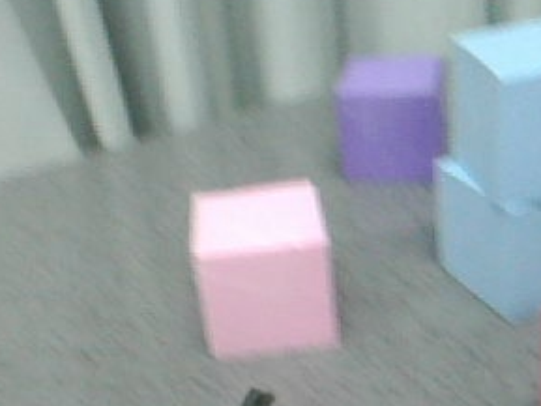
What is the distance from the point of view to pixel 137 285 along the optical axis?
20.42 inches

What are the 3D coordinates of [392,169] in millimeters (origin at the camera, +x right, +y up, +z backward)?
(76, 21, -584)

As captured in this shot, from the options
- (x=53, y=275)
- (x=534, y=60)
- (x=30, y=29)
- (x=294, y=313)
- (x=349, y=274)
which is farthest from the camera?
(x=30, y=29)

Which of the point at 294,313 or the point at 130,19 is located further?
the point at 130,19

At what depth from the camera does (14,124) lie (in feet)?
2.180

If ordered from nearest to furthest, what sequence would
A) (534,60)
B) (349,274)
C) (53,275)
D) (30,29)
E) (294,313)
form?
(534,60), (294,313), (349,274), (53,275), (30,29)

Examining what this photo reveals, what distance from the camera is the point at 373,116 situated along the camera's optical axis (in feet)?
1.869

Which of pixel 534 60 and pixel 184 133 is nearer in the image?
pixel 534 60

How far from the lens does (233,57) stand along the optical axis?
0.747m

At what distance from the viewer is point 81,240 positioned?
575mm

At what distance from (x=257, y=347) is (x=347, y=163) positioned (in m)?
0.184

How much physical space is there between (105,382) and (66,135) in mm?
288

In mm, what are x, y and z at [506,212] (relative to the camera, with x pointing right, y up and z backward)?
(106, -5, -421)

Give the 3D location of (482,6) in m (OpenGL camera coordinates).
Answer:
(0.173, 0.160, -0.776)

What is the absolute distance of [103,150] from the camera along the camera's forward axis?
2.287 ft

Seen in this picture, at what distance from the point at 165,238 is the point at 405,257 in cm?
14.9

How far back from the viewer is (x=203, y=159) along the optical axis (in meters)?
0.659

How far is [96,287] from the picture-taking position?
0.522m

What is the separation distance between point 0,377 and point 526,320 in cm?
26.2

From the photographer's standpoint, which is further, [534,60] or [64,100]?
[64,100]

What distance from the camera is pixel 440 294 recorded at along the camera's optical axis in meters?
0.474

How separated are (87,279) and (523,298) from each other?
245 millimetres

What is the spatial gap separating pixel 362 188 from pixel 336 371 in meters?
0.184
